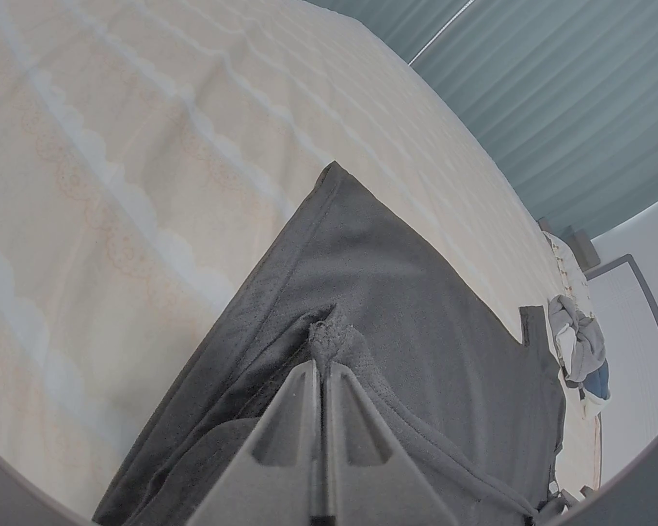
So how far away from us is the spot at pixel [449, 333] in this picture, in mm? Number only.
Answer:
207
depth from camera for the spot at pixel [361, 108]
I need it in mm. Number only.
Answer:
316
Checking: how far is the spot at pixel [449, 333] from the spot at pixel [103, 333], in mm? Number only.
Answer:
237
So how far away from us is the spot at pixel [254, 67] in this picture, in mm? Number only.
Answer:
214
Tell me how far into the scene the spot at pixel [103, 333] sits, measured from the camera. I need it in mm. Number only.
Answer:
81
